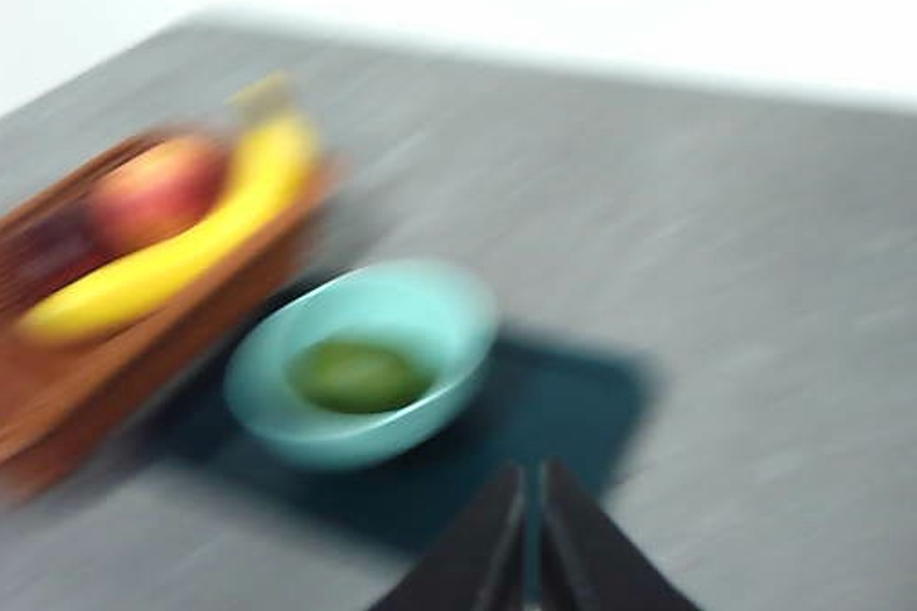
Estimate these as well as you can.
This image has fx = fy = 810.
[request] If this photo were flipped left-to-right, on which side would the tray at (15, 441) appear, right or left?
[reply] right
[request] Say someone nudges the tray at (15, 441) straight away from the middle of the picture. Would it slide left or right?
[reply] left
